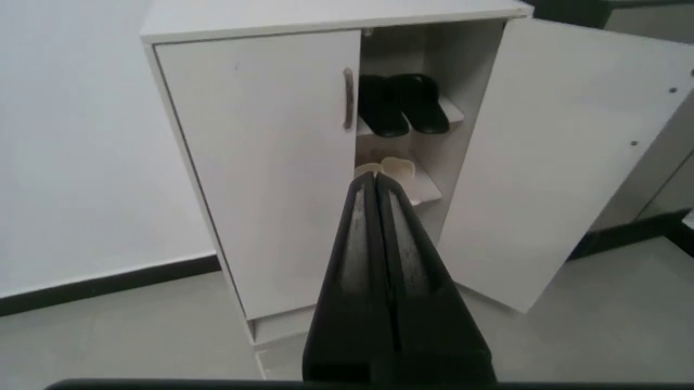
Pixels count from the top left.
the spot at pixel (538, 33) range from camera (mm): 453
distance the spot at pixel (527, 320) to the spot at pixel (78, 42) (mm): 1106
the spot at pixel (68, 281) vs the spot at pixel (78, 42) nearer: spot at pixel (78, 42)
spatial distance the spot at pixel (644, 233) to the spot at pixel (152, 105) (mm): 1414
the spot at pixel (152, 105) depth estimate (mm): 643
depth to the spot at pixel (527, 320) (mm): 904
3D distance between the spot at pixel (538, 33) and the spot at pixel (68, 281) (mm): 1083
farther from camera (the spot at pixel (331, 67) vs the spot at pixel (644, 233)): spot at pixel (644, 233)
